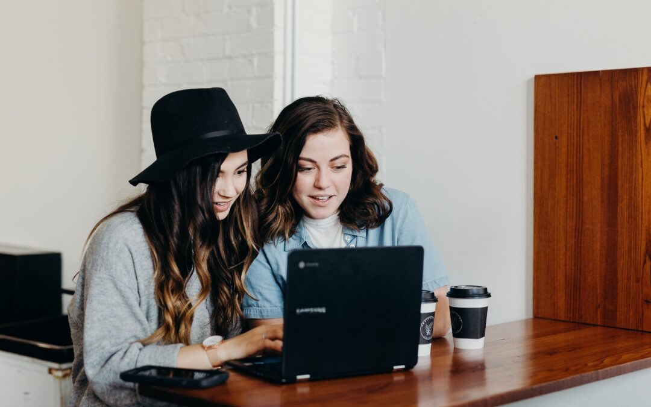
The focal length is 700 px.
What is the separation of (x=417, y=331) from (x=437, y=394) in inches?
6.5

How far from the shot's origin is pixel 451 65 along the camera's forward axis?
2285mm

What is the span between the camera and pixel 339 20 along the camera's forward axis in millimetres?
2539

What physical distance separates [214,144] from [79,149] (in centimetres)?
178

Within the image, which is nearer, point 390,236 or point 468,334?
point 468,334

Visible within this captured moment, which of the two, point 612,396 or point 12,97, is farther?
point 12,97

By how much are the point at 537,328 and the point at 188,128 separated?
3.50ft

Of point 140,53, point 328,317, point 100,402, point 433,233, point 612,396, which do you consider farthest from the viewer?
point 140,53

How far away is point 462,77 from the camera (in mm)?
2262

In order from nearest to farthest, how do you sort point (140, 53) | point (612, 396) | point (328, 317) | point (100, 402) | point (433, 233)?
point (328, 317), point (100, 402), point (612, 396), point (433, 233), point (140, 53)

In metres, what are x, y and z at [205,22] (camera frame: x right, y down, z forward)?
(-0.44, -0.67, 2.59)

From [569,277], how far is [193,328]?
3.61 feet

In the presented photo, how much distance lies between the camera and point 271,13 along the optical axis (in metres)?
2.42

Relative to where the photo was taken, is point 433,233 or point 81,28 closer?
point 433,233

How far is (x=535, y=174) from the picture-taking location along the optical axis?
6.88ft

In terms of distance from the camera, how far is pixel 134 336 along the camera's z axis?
4.60 ft

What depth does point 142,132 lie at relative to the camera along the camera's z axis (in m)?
2.76

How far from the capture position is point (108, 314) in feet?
4.57

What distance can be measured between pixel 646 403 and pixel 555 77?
3.05ft

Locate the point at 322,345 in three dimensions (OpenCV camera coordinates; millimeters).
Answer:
(-5, 253, 1247)

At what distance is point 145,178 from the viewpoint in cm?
149

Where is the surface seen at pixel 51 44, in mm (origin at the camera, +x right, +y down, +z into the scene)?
(-1246, -724, 3191)

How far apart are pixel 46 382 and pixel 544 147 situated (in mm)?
1913
